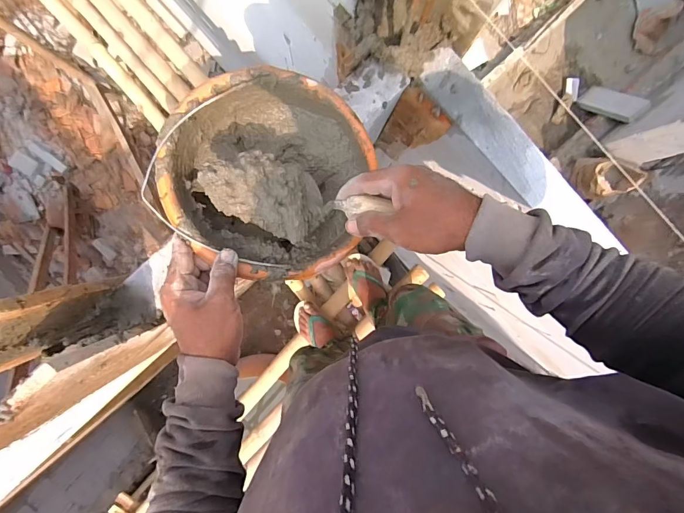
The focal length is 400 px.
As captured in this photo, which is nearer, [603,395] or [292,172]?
[603,395]

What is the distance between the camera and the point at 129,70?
1478 mm

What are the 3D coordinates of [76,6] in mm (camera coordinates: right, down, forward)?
(-933, -878, 1402)

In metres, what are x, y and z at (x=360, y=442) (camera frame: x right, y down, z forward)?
(0.013, 0.129, 0.277)

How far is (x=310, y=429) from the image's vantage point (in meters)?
0.33

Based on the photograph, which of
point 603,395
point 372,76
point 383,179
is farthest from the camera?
point 372,76

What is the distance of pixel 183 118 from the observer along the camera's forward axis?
0.44 metres

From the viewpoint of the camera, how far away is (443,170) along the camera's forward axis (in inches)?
34.90

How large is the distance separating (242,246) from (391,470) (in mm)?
329

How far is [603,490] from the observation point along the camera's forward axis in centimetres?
19.0

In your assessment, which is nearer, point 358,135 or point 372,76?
point 358,135

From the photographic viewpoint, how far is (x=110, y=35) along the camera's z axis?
56.16 inches

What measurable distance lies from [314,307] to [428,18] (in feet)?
3.32

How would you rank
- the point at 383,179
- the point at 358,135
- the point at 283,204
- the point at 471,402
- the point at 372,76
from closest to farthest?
1. the point at 471,402
2. the point at 383,179
3. the point at 283,204
4. the point at 358,135
5. the point at 372,76

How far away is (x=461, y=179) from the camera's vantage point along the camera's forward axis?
831 millimetres

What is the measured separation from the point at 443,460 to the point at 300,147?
0.41 m

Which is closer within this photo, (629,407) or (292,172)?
(629,407)

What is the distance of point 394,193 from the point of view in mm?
381

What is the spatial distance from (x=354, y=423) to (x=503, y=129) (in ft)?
1.85

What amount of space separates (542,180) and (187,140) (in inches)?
21.82

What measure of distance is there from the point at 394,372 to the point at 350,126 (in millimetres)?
308

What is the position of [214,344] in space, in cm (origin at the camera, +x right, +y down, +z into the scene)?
(-13.0, 9.0, 40.7)

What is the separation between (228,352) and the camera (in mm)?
417
